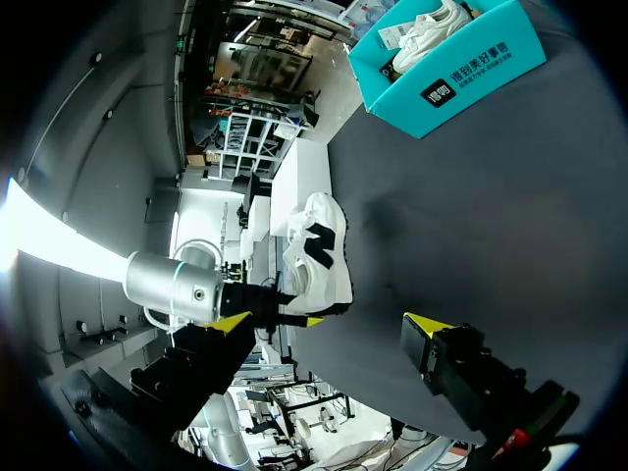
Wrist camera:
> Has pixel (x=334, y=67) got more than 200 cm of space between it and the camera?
Yes
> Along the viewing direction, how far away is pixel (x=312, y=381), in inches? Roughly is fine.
Approx. 69 in
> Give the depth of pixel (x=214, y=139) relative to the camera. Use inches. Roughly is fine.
Approx. 121 in
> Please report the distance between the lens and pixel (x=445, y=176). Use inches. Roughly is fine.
Approx. 14 in
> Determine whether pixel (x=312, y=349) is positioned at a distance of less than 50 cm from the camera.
No
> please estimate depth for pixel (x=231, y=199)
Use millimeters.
Approx. 4369 mm
